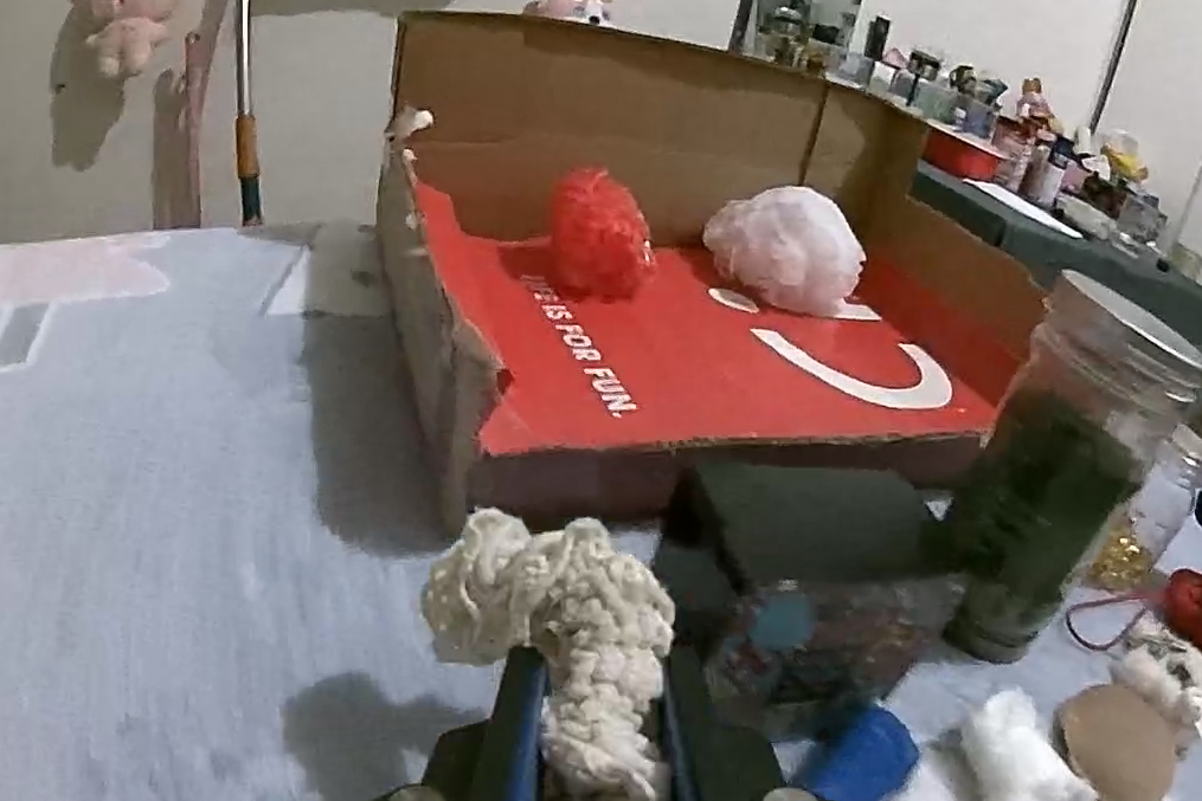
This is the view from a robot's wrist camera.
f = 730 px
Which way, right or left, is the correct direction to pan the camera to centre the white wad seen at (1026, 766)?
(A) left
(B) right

B

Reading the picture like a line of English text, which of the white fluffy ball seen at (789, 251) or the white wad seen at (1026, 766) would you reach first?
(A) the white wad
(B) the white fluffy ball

B

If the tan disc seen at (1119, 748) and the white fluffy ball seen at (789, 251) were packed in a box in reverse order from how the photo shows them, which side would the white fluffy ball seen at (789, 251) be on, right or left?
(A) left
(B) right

B

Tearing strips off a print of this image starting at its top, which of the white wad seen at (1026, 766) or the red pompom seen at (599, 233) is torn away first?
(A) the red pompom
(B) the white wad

A

